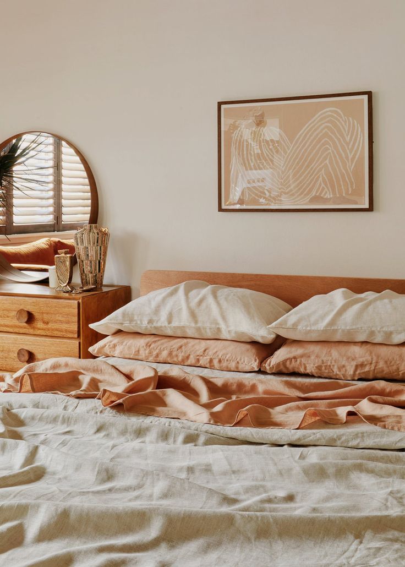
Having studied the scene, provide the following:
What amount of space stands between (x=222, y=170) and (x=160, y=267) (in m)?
0.60

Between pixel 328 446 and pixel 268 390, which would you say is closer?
pixel 328 446

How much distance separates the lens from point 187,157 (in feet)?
9.37

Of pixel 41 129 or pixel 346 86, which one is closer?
pixel 346 86

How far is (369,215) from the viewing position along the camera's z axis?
2561 mm

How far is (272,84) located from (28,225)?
153 centimetres

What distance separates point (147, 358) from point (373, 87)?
1.55 meters

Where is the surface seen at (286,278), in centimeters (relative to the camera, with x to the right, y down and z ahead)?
(39, -2, 260)

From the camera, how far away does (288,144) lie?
264 centimetres

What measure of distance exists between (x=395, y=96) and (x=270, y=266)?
3.09ft

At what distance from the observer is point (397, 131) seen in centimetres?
249

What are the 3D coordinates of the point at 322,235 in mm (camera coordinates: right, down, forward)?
(561, -226, 2646)

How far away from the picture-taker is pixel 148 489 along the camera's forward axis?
1148 millimetres

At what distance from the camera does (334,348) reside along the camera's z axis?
6.59 ft

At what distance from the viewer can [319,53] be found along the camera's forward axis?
2.58m

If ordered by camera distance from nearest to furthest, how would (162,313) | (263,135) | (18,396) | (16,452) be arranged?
(16,452), (18,396), (162,313), (263,135)

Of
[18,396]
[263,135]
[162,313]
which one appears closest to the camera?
[18,396]

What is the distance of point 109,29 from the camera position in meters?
2.96

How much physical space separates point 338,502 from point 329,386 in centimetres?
79

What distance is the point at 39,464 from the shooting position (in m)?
1.26

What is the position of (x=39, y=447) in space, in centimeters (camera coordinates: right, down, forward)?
(-39, 39, 134)

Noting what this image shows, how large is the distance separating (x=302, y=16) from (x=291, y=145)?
585 millimetres

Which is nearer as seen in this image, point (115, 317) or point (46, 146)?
point (115, 317)
